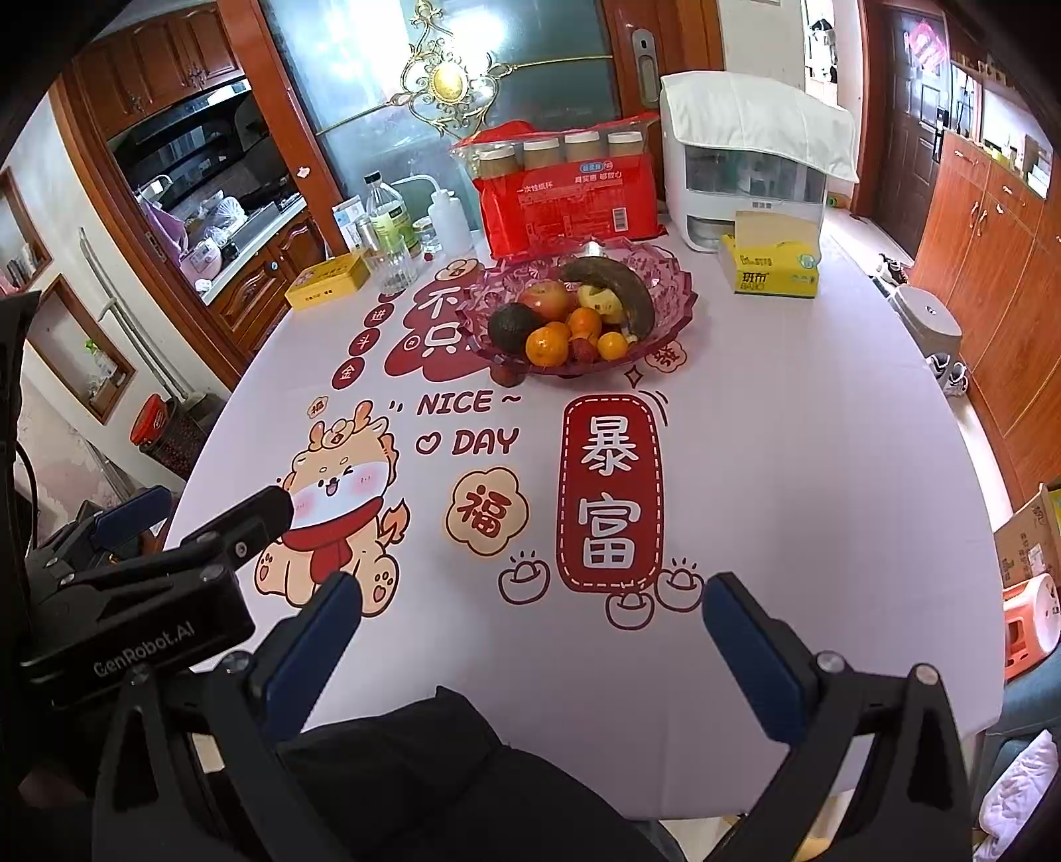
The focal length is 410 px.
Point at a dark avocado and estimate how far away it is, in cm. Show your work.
Pixel: (514, 325)
Edges: (498, 350), (526, 305)
Span in the image = sqrt((526 - 498)^2 + (350 - 305)^2) = 53 px
Real span: about 5.5 cm
Distance from the camera = focal length * real span / span in the image = 410 * 5.5 / 53 = 42.5 cm
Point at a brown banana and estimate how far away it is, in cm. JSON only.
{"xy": [620, 292], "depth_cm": 40.8}
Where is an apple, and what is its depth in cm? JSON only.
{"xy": [546, 298], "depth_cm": 45.0}
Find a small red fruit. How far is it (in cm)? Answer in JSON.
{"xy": [582, 351], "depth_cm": 38.5}
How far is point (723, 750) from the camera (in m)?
0.222
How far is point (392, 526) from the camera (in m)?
0.389
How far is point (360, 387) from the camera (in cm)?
52.1
